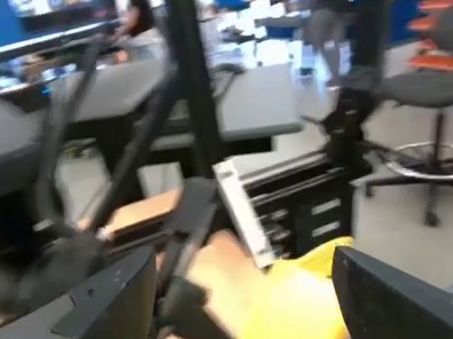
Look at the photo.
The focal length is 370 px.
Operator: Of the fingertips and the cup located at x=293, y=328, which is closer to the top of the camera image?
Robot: The fingertips are nearer the top of the camera image than the cup located at x=293, y=328.
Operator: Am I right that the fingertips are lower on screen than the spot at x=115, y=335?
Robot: No.
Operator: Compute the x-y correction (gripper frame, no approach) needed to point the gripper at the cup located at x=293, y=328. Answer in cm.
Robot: You'd move 2.9 centimeters to the right and 5.9 centimeters down.
